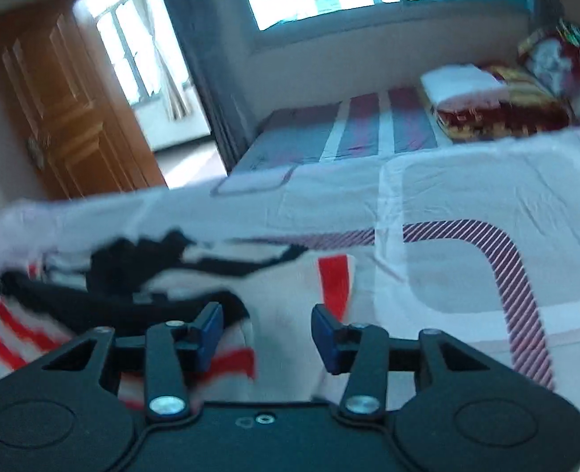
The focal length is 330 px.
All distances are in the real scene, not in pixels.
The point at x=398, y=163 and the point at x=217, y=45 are 1592 millimetres apart.
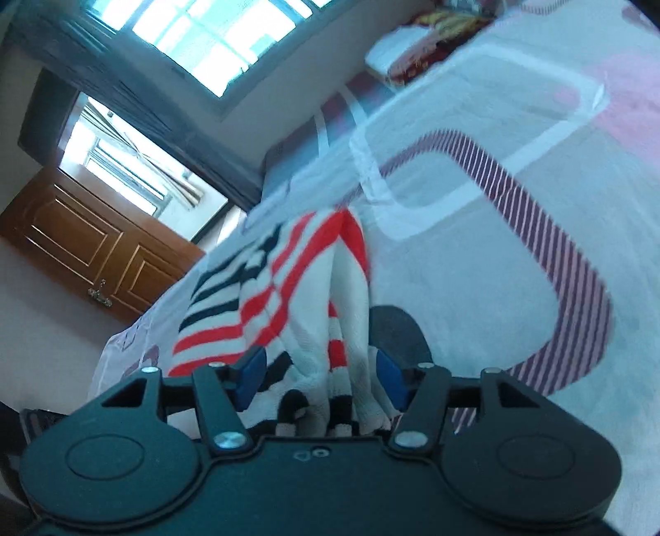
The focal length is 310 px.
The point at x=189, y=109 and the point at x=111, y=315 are 1412 millimetres apart.
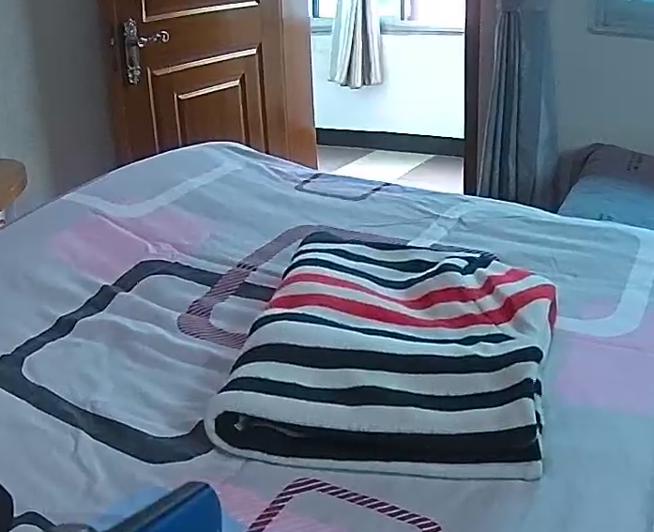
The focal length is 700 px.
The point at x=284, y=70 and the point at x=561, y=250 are 1972 millimetres apart.
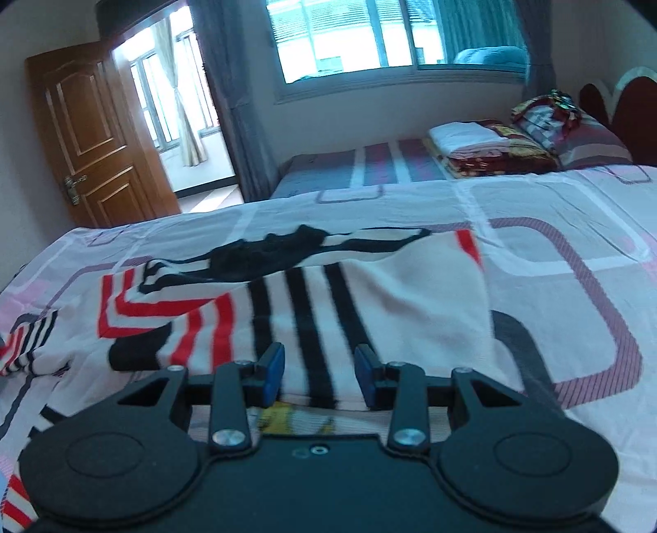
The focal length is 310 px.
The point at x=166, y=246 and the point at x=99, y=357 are 234 millimetres apart.
